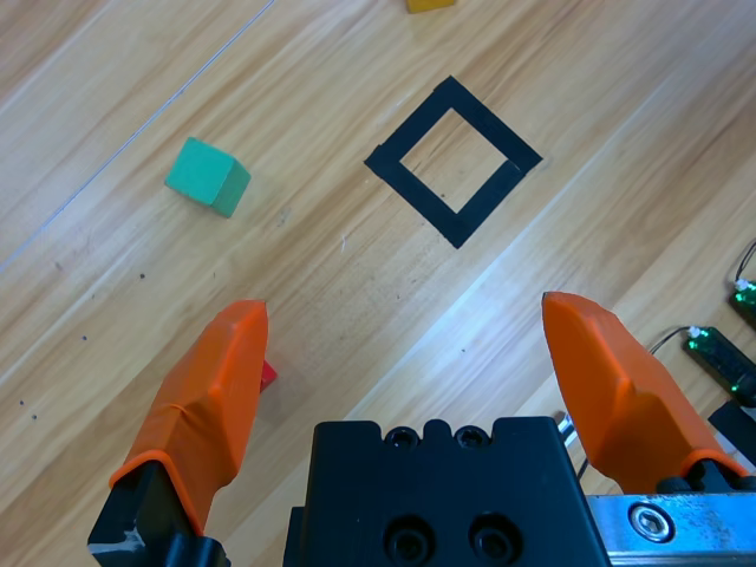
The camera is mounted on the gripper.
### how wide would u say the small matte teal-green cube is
Just about 2.1 in.

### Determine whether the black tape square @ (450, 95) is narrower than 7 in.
yep

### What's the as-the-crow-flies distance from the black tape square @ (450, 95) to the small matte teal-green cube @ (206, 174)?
About 8.0 in, straight-line.

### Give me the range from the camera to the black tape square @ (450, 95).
Its depth is about 14.9 in.

